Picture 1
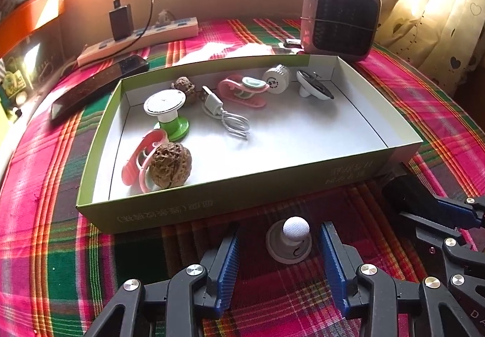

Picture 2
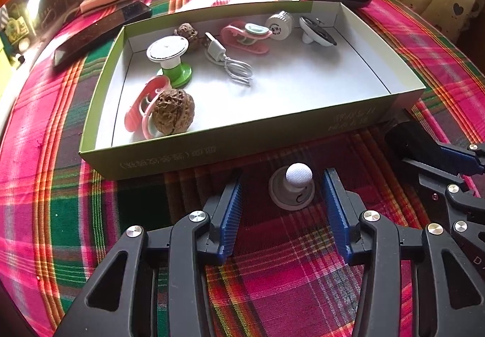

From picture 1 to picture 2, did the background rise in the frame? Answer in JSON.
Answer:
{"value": "yes"}
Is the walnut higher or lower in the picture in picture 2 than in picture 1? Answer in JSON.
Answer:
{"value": "higher"}
